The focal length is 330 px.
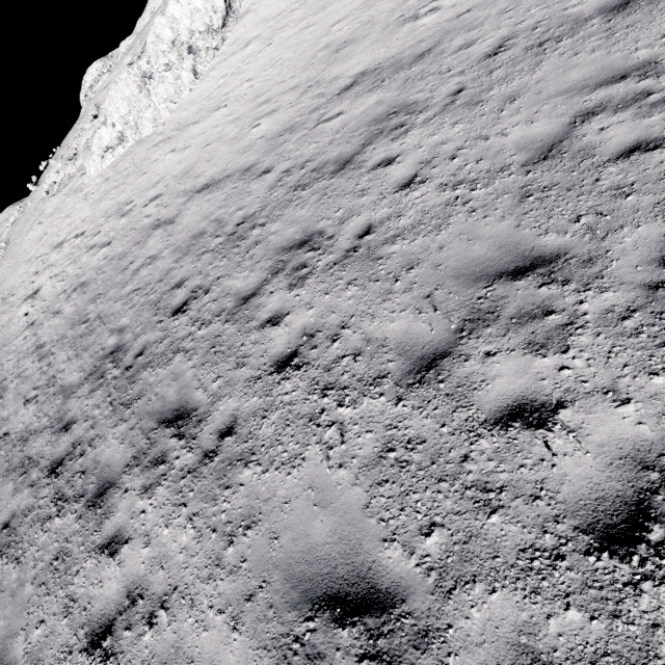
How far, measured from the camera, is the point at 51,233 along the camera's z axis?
1900cm

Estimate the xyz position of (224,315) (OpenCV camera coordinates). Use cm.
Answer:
(-222, -35, 686)

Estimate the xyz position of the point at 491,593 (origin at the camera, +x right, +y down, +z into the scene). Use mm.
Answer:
(1269, 2080, 2646)

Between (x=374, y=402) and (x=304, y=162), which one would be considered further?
(x=304, y=162)

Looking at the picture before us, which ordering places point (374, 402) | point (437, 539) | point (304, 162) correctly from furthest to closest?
point (304, 162), point (374, 402), point (437, 539)

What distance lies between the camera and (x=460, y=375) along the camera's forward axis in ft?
12.4

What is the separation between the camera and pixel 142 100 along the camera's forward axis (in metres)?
16.8

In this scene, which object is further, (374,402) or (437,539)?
(374,402)

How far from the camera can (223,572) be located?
3.80 m

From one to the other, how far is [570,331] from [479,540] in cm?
227

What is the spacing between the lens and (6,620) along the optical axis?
5.17 m

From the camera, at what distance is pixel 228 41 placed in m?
16.9

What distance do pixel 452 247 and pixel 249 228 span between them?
5.37 m

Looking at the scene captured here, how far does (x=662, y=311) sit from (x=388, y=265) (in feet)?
10.7

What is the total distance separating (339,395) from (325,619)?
2.27 m

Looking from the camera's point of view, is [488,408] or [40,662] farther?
[40,662]

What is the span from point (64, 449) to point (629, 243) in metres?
10.3

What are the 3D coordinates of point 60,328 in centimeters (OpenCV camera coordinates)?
(-963, -13, 1178)

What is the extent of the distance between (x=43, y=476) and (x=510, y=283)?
9.55 m

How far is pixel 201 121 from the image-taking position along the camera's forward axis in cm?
1485

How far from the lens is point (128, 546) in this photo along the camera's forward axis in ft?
15.5

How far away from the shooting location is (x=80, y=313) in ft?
37.8

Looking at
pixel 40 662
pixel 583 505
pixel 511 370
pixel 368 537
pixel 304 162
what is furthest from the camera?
pixel 304 162
